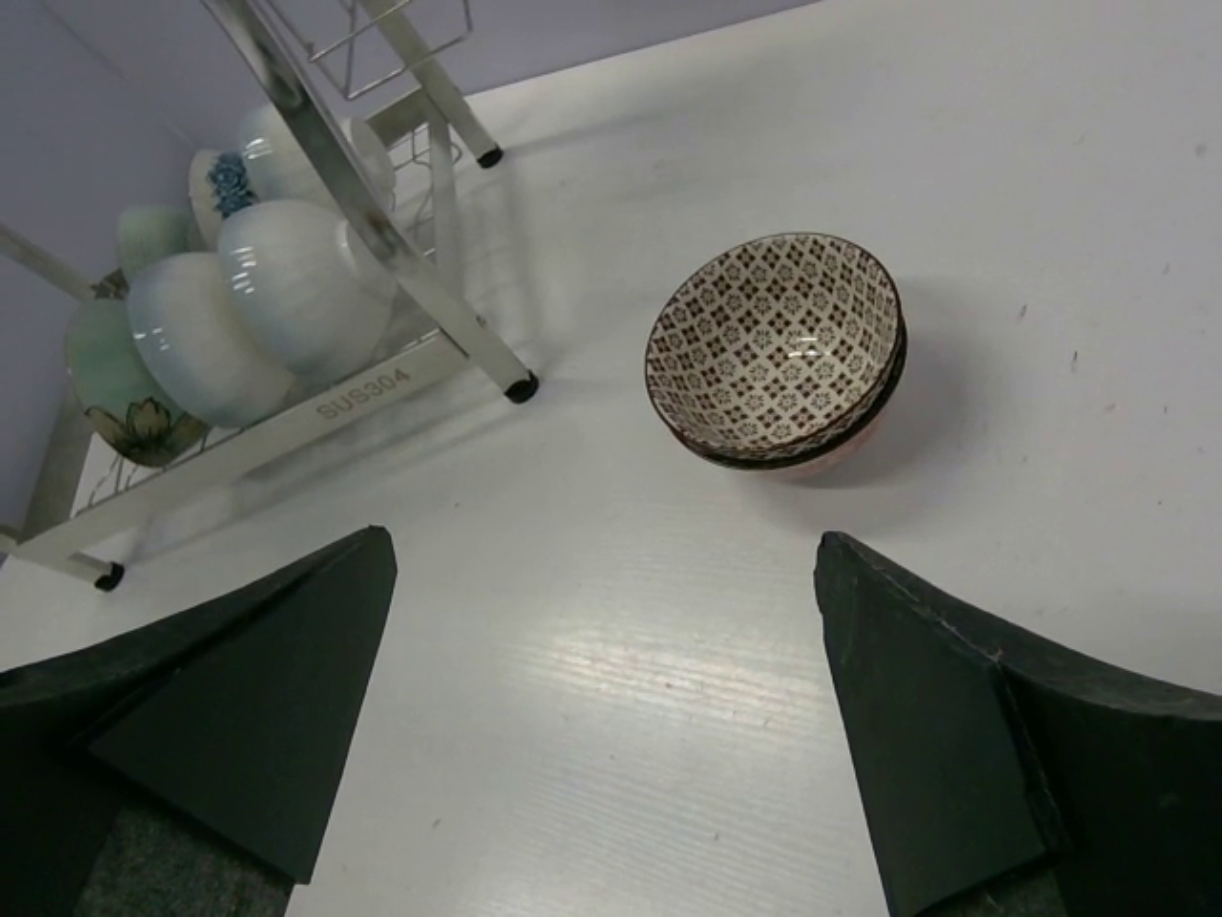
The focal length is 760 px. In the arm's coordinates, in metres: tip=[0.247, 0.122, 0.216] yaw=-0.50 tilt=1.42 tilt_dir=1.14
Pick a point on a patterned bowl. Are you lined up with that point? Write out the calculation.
Patterned bowl: pixel (770, 354)
Spot straight below the gripper: (838, 733)
Offset right in the image ≈ -0.004 m
Offset up in the image ≈ 0.181 m
Image right, in the arm's axes = (cos(yaw), sin(yaw)) = (cos(-0.50), sin(-0.50)) = (0.878, -0.479)
Image up, in the arm's axes = (-sin(yaw), cos(yaw)) = (0.479, 0.878)
Move = offset right × image right + offset up × image up = -0.004 × (0.878, -0.479) + 0.181 × (0.479, 0.878) = (0.083, 0.161) m
Target = tip + move = (0.247, 0.122) + (0.083, 0.161) = (0.330, 0.283) m
Distance to move = √(0.083² + 0.161²) = 0.181 m
Lined up (within 0.02 m)? 0.181 ≥ 0.02, so no
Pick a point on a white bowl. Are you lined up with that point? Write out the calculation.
White bowl: pixel (197, 348)
Spot straight below the gripper: (838, 733)
Offset right in the image ≈ -0.324 m
Offset up in the image ≈ 0.223 m
Image right, in the arm's axes = (cos(yaw), sin(yaw)) = (cos(-0.50), sin(-0.50)) = (0.878, -0.479)
Image up, in the arm's axes = (-sin(yaw), cos(yaw)) = (0.479, 0.878)
Move = offset right × image right + offset up × image up = -0.324 × (0.878, -0.479) + 0.223 × (0.479, 0.878) = (-0.178, 0.351) m
Target = tip + move = (0.247, 0.122) + (-0.178, 0.351) = (0.069, 0.473) m
Distance to move = √((-0.178)² + 0.351²) = 0.394 m
Lined up (within 0.02 m)? 0.394 ≥ 0.02, so no
